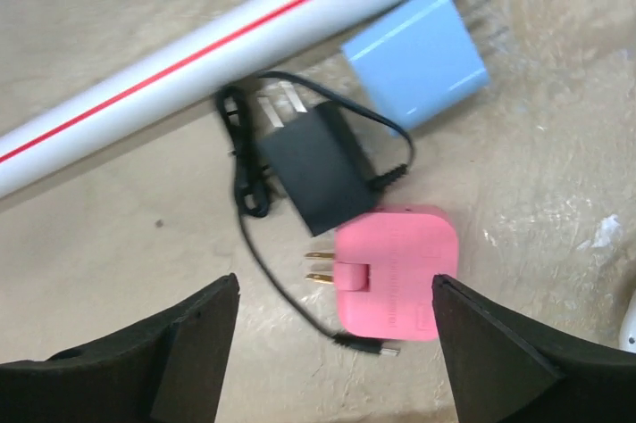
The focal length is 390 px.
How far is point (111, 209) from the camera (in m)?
0.213
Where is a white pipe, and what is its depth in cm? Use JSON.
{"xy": [269, 29], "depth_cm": 14.9}
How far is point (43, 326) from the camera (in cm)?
24.7
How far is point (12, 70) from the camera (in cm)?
19.9
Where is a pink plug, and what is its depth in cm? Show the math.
Pixel: (396, 249)
Edges: (379, 337), (385, 206)
Size in pixels = sqrt((385 - 379)^2 + (337 - 206)^2) = 131 px
Actual size ≈ 6.5 cm
Distance from the camera = focal length * actual size / size in pixels = 390 * 6.5 / 131 = 19.4 cm
